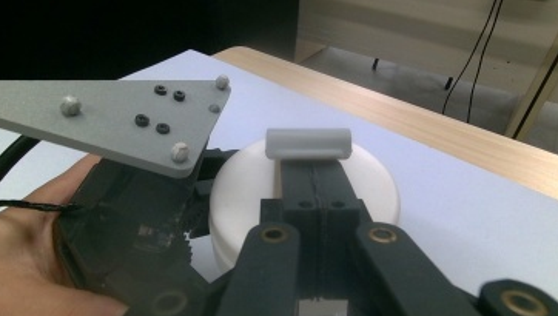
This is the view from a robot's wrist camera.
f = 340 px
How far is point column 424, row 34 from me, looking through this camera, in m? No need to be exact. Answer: Somewhere near 1.32 m.
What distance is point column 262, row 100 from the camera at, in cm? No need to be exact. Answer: Approximately 41 cm.
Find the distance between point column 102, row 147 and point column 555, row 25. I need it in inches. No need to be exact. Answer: Approximately 57 in.
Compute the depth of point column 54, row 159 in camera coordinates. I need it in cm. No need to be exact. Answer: Maybe 34 cm.
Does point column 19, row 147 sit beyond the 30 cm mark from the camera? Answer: nope
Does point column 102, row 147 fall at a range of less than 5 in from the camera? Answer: yep
